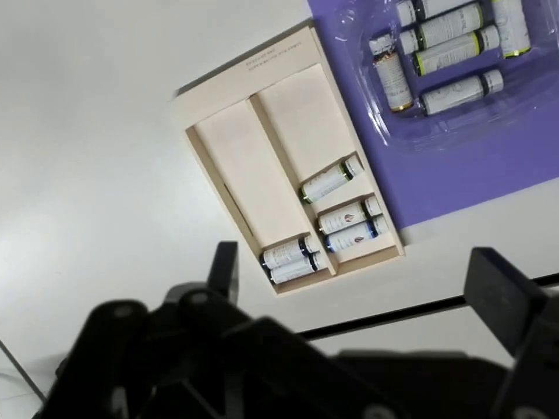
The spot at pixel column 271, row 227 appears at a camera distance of 0.552 m.
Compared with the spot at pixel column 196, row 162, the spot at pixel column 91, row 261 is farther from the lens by 0.112 m.
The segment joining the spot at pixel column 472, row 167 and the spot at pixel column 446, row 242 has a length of 0.098 m.
